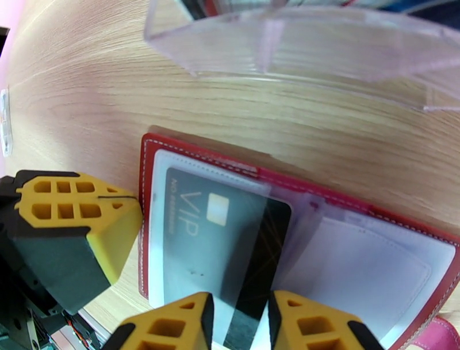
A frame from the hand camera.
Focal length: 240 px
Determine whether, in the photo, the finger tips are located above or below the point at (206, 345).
above
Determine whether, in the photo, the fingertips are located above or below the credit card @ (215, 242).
below
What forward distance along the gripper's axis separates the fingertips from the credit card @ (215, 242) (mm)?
17mm
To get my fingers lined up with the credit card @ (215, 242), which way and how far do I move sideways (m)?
left: 0.011m
